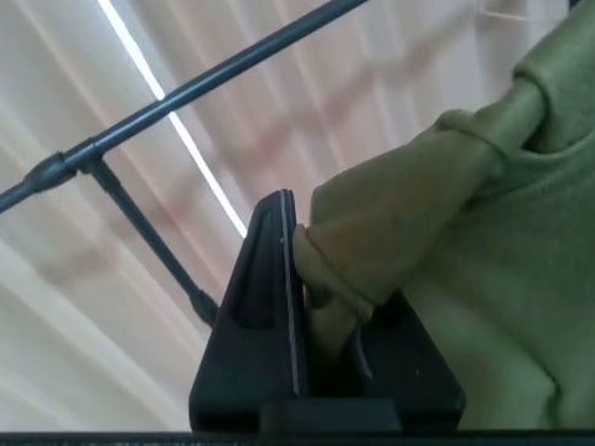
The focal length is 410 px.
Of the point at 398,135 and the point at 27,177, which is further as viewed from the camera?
the point at 398,135

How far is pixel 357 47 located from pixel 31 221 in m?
0.689

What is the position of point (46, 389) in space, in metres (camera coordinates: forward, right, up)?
(0.930, -0.598, -0.398)

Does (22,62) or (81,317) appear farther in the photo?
(81,317)

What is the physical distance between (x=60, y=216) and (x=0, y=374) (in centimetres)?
42.7

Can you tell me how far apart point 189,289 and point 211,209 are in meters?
0.284

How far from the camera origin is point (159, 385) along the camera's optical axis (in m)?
1.056

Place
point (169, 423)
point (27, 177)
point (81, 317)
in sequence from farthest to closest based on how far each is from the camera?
1. point (169, 423)
2. point (81, 317)
3. point (27, 177)

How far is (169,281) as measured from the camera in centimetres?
88.2

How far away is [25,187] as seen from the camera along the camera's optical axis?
1.423 ft

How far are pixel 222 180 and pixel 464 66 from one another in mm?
566

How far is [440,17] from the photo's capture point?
821mm

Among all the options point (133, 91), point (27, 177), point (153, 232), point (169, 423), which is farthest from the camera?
point (169, 423)

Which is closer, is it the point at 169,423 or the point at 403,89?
the point at 403,89

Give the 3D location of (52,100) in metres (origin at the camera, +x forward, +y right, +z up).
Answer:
(0.647, -0.405, 0.202)

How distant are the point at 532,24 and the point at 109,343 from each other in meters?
1.172

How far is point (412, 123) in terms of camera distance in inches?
36.57

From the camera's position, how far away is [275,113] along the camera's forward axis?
2.589 ft

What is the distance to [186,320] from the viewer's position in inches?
38.26

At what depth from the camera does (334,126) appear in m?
0.862

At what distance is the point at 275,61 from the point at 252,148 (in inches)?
6.73

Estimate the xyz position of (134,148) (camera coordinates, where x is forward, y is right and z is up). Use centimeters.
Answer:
(73.7, -30.3, 13.9)

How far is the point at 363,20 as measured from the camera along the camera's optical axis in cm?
75.9
